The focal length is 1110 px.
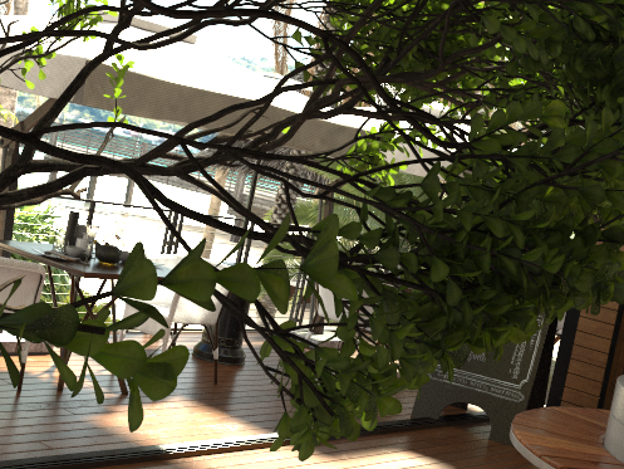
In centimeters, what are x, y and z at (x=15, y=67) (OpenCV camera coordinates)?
(-146, -82, 555)

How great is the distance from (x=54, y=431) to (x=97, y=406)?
646 millimetres

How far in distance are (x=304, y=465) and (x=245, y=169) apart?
19687mm

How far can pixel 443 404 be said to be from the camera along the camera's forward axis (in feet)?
25.4

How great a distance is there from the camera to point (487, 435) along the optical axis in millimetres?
7677

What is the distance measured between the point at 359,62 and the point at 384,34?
713 mm

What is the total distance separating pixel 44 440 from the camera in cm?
561

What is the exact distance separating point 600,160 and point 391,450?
598cm

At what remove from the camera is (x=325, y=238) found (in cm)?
48

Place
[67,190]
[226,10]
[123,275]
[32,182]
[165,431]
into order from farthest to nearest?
[32,182]
[165,431]
[67,190]
[226,10]
[123,275]

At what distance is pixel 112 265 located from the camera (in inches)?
267

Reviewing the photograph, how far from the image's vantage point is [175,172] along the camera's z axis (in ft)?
5.81

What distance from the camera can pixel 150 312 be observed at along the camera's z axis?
18.8 inches

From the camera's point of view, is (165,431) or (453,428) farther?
(453,428)

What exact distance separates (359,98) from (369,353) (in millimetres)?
574

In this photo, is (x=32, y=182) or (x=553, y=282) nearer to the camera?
(x=553, y=282)

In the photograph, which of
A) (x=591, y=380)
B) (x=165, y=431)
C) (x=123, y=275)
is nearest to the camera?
(x=123, y=275)

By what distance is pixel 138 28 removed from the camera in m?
6.55

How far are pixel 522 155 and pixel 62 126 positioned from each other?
394mm

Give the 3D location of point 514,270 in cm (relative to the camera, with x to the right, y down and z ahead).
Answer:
(16, 3, 89)

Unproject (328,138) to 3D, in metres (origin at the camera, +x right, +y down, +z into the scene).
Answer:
(0.10, -0.57, 6.62)

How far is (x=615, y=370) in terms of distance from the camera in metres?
8.89

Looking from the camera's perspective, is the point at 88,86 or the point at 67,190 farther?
the point at 88,86
